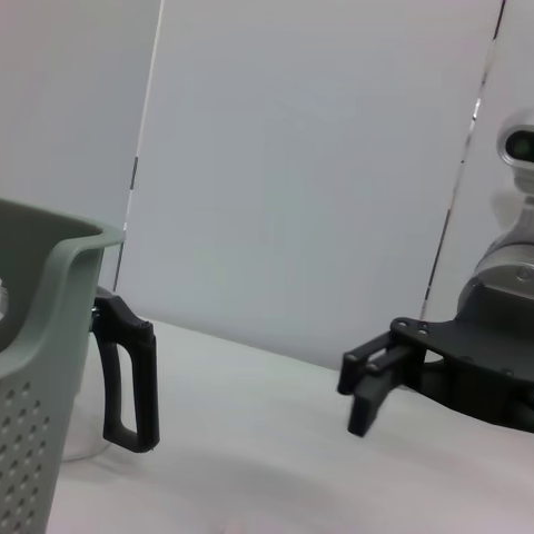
I want to know how far the black handle located at x=116, y=325 is from the camera. Report lengths in mm.
460 mm

how long the black handle located at x=116, y=325 in real life
Report lengths in mm.
104 mm

